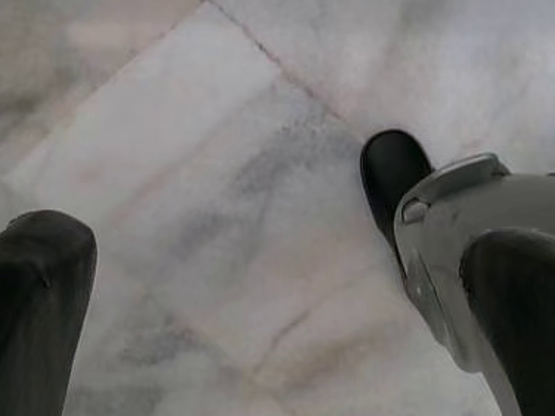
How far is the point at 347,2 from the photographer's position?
0.602 m

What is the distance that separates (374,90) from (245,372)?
1.087 feet

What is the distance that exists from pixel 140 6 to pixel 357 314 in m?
0.399

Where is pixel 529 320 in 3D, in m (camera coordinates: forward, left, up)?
(0.086, -0.036, -0.016)

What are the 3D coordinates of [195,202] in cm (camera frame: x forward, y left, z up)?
(64.1, 8.9, 0.5)

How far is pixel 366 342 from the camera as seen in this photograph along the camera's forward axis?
0.640m

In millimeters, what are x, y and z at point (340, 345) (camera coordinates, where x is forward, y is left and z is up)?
(643, -66, -148)

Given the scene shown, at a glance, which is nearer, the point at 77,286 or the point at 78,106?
the point at 77,286

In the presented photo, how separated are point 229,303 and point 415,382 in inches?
8.45

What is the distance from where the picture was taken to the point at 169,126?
2.081ft

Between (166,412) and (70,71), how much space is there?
39.5cm

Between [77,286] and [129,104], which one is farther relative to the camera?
[129,104]

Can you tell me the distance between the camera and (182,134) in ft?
2.080

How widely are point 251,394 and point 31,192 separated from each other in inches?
13.16

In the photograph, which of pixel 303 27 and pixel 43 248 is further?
pixel 303 27

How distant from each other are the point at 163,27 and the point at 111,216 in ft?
0.693

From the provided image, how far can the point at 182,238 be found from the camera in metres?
0.647

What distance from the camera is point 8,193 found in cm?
66.4

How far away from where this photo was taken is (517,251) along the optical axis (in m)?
0.092

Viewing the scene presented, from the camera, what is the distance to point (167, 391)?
2.197 ft

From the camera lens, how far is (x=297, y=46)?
61.1 centimetres
